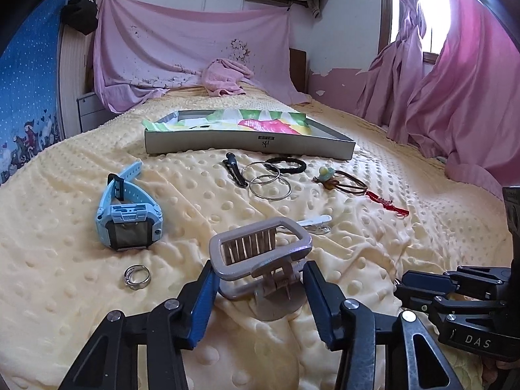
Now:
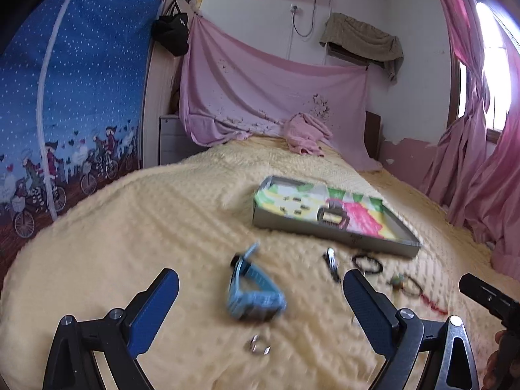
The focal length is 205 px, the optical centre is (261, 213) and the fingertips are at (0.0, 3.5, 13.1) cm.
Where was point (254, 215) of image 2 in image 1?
[146, 141]
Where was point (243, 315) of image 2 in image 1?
[111, 239]
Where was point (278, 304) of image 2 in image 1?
[145, 212]
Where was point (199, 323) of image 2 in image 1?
[69, 260]
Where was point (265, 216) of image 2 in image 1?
[155, 137]
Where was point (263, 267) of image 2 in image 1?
[144, 184]
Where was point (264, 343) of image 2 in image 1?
[144, 272]
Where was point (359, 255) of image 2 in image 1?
[274, 160]
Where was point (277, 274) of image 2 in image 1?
[159, 187]
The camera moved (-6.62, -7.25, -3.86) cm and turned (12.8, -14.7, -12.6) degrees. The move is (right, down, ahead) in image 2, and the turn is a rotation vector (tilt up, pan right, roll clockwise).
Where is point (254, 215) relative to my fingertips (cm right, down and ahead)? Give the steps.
Match in image 1: (146, 141)
Lens distortion: too large to triangulate
Estimated depth ≈ 34.4 cm
Right of the camera = (x - centre x) × depth / focal length = (254 - 261) × 34.4 / 205 = -1.2 cm
Down from the camera = (y - centre y) × depth / focal length = (215 - 213) × 34.4 / 205 = 0.3 cm
Offset = (right, down, depth) - fingertips = (-1.2, 0.3, 34.4) - (0.0, 3.5, 13.1) = (-1.2, -3.2, 21.3) cm
Would closing now pinch that exact spot? no
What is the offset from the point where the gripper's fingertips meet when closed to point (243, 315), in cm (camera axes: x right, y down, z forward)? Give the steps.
Match in image 1: (111, 239)
Lens distortion: too large to triangulate
Estimated depth ≈ 18.3 cm
Right of the camera ≈ -1.8 cm
Down from the camera ≈ 10.0 cm
Offset = (right, down, depth) - fingertips = (-1.8, 10.0, 18.3) - (0.0, 3.5, 13.1) = (-1.8, 6.5, 5.2) cm
Would closing now pinch that exact spot? no
